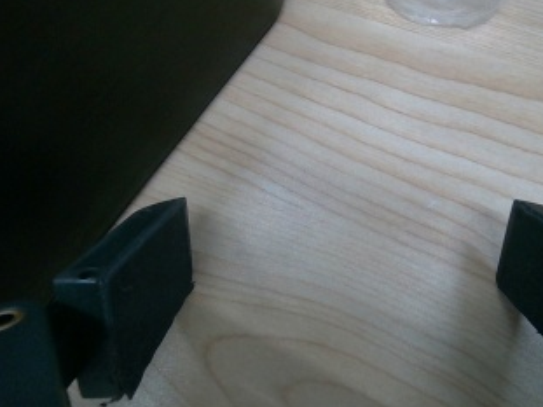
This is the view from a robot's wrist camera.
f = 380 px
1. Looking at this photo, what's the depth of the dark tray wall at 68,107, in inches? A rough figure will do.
Roughly 3 in
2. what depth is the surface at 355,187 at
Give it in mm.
Roughly 112 mm
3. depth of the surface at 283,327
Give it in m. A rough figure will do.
Roughly 0.10 m
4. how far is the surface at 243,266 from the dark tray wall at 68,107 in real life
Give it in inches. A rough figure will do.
Roughly 2 in
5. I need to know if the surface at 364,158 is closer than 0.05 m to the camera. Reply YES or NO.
NO
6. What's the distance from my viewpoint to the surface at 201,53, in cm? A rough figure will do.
Roughly 11 cm
